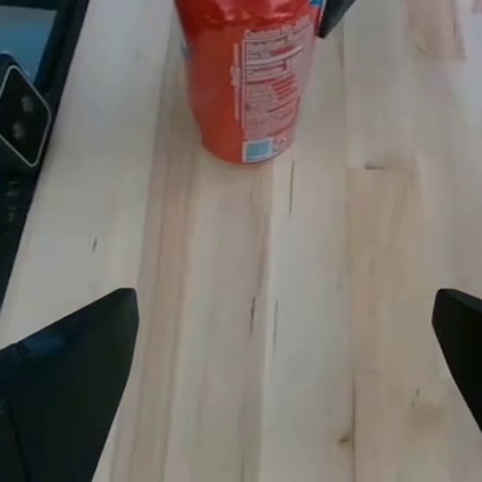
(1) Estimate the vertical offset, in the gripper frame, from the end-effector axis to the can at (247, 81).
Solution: Up 5.3 centimeters
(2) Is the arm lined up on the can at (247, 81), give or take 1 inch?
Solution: No
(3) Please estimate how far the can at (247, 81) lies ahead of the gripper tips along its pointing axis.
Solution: Around 11.1 centimeters
